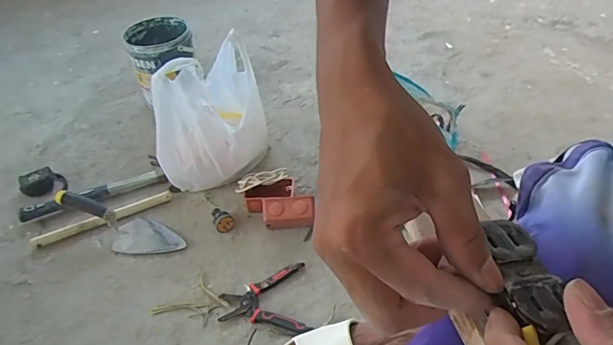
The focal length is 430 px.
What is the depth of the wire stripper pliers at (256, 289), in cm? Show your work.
Edges: (218, 320), (304, 263)
Physical size parallel to the image plane ≈ 18.0 cm
Size in pixels = √((304 − 218)² + (320 − 263)²) = 103 px
Depth = focal length × physical size ÷ size in pixels = 430 × 18.0 ÷ 103 = 75.1 cm
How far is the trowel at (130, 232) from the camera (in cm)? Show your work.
Edges: (55, 201), (187, 246)
Physical size parallel to the image plane ≈ 27.7 cm
Size in pixels = √((187 − 55)² + (246 − 201)²) = 139 px
Depth = focal length × physical size ÷ size in pixels = 430 × 27.7 ÷ 139 = 85.7 cm
